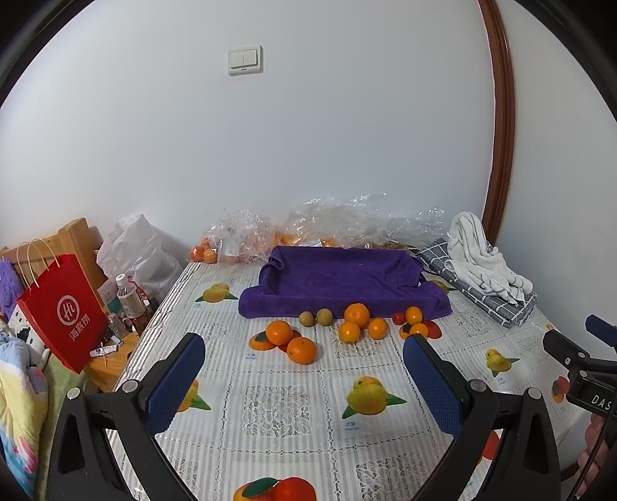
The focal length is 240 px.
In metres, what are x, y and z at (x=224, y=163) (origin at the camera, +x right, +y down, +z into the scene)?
(-0.219, -0.278, 0.565)

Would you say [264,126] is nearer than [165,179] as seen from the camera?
Yes

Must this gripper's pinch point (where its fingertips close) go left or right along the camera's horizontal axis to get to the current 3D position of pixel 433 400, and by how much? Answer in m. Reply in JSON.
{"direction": "right", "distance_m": 0.050}

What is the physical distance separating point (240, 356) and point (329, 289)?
0.737 ft

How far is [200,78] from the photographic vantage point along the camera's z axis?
429 millimetres

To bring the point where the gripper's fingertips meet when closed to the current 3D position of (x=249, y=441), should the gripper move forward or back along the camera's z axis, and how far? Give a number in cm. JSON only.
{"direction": "forward", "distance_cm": 7.5}

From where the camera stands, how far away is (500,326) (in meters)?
0.347

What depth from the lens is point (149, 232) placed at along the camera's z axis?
523 millimetres

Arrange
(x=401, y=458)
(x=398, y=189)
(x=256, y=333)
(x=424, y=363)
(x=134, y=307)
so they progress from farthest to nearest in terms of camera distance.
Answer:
(x=398, y=189) → (x=134, y=307) → (x=256, y=333) → (x=401, y=458) → (x=424, y=363)

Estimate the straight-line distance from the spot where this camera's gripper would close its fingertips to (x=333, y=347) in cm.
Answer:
23.6

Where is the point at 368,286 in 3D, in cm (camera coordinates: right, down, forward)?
(13.2, 4.0, 48.4)

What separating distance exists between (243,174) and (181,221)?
0.800 ft

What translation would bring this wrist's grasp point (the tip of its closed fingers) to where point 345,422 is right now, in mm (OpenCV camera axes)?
(47, 147, 100)

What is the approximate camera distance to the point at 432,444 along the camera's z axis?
188 millimetres

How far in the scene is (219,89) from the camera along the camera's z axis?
17.96 inches

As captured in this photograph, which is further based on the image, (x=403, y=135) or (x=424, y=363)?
(x=403, y=135)

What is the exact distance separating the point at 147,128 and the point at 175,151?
0.131m

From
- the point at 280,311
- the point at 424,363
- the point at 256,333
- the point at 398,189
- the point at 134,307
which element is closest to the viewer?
the point at 424,363

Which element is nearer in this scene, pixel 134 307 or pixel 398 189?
pixel 134 307

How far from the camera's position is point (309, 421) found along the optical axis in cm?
23.3

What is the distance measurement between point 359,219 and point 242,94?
458 millimetres

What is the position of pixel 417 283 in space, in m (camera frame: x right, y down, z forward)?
(0.238, 0.035, 0.468)

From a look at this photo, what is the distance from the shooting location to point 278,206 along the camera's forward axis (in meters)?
0.634

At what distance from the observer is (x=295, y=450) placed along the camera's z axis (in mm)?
200

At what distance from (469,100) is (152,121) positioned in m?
0.951

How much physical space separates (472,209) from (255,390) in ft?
2.695

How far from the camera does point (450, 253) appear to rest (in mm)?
540
